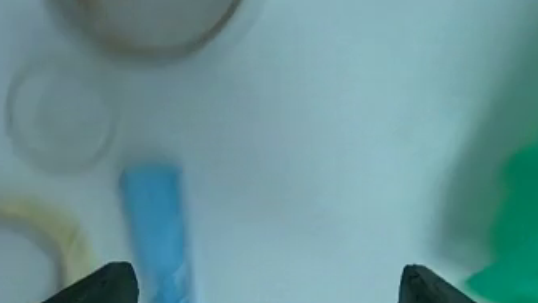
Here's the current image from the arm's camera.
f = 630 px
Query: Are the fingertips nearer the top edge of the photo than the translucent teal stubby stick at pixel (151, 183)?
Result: no
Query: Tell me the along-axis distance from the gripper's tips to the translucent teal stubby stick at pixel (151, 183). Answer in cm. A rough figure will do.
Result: 10 cm
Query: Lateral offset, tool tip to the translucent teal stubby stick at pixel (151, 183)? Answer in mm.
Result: 53 mm left
